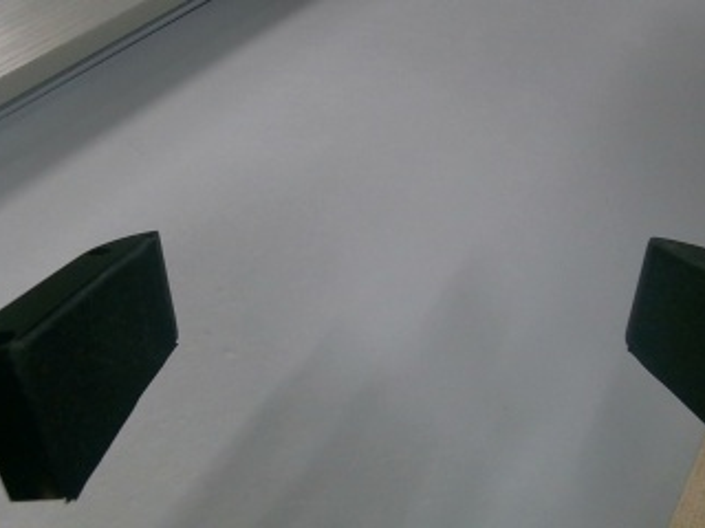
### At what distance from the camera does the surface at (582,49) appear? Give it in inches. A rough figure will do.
Approx. 9 inches

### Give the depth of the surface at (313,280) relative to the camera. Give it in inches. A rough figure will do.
Approx. 6 inches

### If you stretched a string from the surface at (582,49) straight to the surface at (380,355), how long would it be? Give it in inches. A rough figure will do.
Approx. 7 inches

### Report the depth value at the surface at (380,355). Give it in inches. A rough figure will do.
Approx. 6 inches

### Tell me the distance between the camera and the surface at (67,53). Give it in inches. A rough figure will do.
Approx. 8 inches

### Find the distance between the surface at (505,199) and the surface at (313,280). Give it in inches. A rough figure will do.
Approx. 3 inches

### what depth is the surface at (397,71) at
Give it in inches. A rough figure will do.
Approx. 9 inches

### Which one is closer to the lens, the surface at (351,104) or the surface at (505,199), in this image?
The surface at (505,199)

